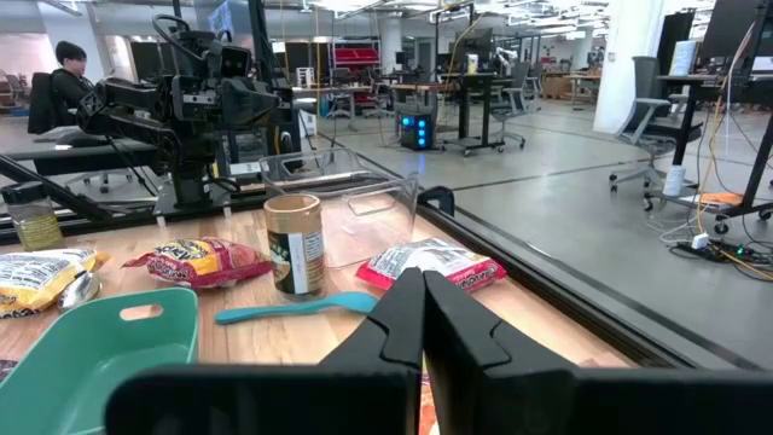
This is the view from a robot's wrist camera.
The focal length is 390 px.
The left/right displacement of the teal rectangular plastic bin at pixel (94,348) relative to the tool tip is twenty-six centimetres left.
Measured along the approach axis, the fingertips are short of the teal rectangular plastic bin at pixel (94,348) by eighteen centimetres.
